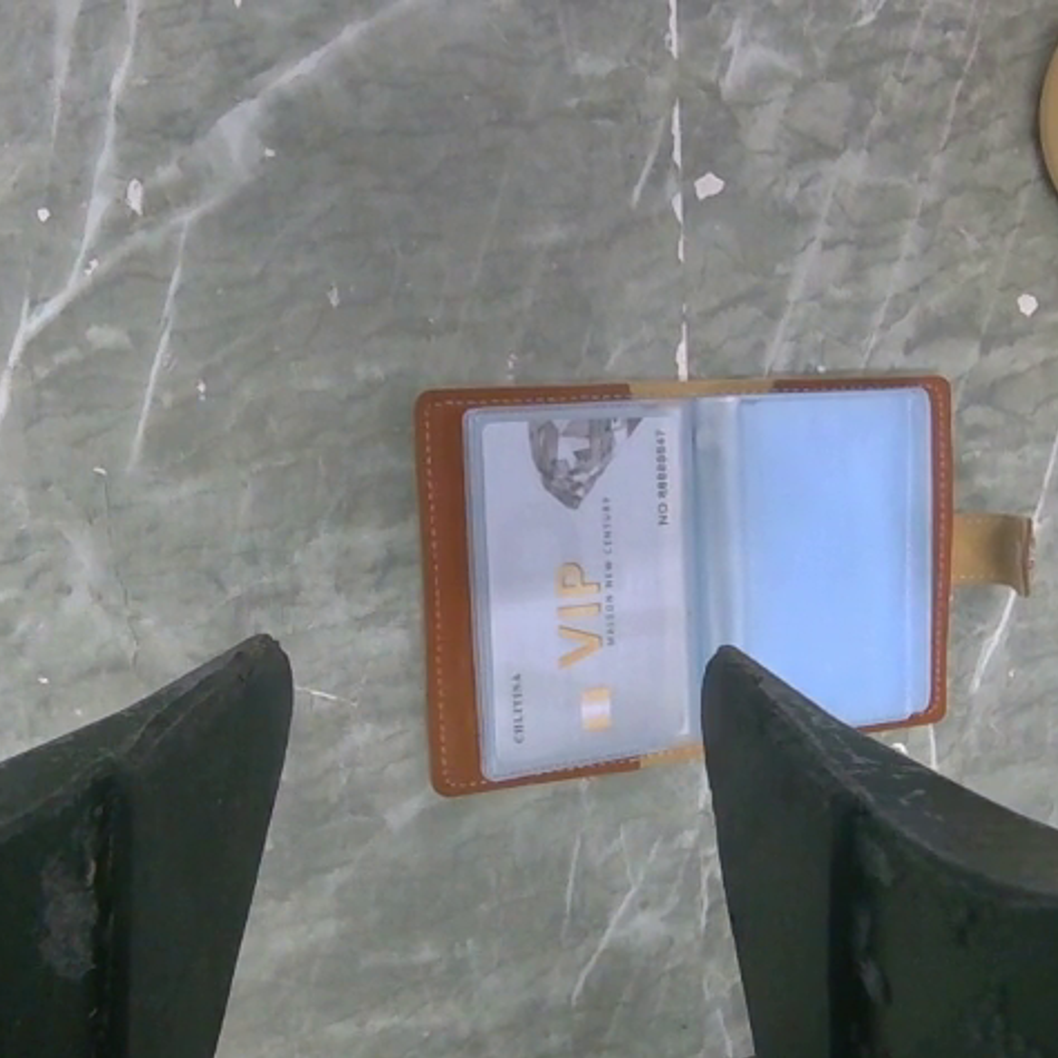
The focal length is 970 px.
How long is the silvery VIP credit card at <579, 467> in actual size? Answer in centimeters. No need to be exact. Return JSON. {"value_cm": 9}
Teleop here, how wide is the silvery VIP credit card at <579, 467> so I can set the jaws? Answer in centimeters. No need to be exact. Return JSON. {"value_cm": 6}
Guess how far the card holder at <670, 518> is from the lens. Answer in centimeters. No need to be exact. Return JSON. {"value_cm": 25}
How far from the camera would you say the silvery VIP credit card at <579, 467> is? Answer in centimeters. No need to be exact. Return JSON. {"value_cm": 25}
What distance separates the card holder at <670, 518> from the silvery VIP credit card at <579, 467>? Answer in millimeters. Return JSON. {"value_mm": 29}
